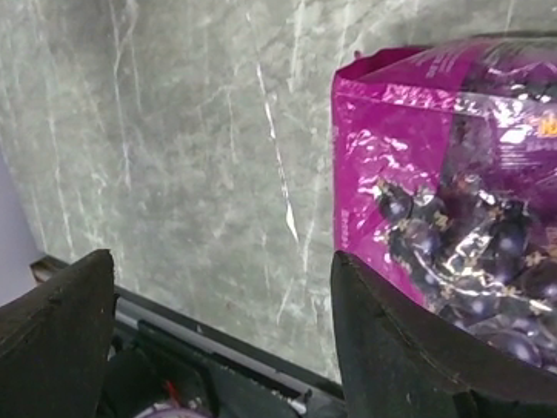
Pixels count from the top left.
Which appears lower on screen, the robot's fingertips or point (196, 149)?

the robot's fingertips

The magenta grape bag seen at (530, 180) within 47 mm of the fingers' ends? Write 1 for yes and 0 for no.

0

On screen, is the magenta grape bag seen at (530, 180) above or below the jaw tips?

above

